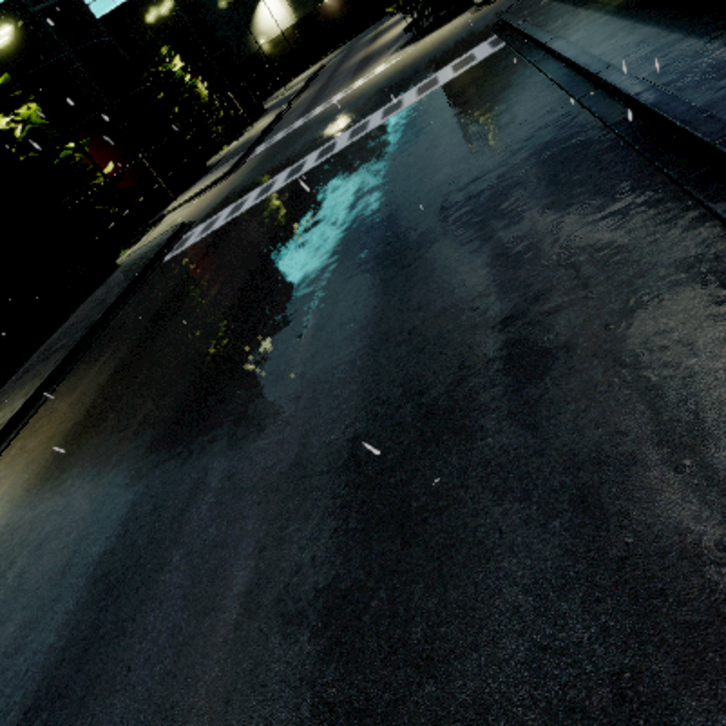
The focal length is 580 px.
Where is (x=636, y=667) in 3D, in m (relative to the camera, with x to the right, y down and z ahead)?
(1.46, 1.62, 2.78)

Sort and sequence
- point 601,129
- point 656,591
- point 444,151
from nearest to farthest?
1. point 656,591
2. point 601,129
3. point 444,151

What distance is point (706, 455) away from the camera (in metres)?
3.55

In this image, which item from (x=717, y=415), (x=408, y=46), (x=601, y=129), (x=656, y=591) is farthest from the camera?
(x=408, y=46)

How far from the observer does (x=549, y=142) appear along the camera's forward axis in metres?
9.93

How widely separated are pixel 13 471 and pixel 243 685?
34.5 ft

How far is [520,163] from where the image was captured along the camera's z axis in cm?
990

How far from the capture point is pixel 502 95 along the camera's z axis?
46.8ft

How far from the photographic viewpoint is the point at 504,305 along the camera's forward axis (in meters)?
6.58

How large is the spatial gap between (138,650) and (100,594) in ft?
4.94

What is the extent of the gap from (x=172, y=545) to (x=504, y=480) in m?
4.08

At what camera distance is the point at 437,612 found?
12.5ft

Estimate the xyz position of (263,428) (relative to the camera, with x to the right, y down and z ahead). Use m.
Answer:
(-1.26, 0.88, 7.63)

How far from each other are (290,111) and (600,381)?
155 ft

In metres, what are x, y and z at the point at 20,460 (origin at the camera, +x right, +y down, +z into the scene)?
(-7.24, 2.19, 13.08)

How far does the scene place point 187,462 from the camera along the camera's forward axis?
814 centimetres

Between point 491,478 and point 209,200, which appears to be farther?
point 209,200

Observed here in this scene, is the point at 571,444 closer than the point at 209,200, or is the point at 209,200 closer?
the point at 571,444

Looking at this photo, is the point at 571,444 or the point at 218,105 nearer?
the point at 571,444

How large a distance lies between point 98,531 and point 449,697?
628cm

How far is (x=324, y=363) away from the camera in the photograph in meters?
8.13

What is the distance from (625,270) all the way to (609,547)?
3.30 metres

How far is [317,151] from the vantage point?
936 inches
